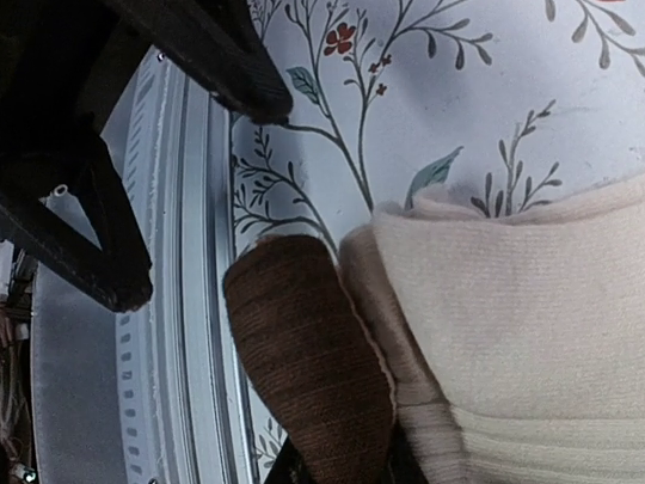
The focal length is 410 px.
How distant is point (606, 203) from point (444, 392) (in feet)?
0.186

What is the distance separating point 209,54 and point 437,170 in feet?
0.214

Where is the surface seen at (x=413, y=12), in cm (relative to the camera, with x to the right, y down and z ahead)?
(3.0, -7.7, 11.9)

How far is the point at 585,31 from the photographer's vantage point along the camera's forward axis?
7.9cm

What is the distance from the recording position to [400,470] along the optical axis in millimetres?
72

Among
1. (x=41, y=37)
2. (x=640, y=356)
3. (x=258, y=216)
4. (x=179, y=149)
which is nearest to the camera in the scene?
(x=640, y=356)

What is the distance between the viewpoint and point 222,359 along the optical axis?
154mm

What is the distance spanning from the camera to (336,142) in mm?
131

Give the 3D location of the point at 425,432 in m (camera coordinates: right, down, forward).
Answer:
(0.024, 0.045, 0.086)

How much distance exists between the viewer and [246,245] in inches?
6.06

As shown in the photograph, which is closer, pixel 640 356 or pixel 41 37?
pixel 640 356

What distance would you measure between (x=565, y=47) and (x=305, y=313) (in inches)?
3.64

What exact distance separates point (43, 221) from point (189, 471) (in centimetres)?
12.9

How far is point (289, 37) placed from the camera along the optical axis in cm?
16.3

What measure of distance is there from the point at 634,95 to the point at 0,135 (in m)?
0.175

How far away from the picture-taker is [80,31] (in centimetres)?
9.5

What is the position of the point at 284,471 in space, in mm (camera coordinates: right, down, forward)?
(-8, 46, 73)

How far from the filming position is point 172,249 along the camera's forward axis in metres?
0.196

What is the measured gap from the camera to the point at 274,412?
8.4cm

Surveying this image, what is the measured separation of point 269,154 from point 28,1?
4.05 inches

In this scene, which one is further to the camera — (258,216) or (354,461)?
(258,216)

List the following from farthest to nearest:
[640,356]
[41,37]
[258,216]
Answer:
[258,216], [41,37], [640,356]
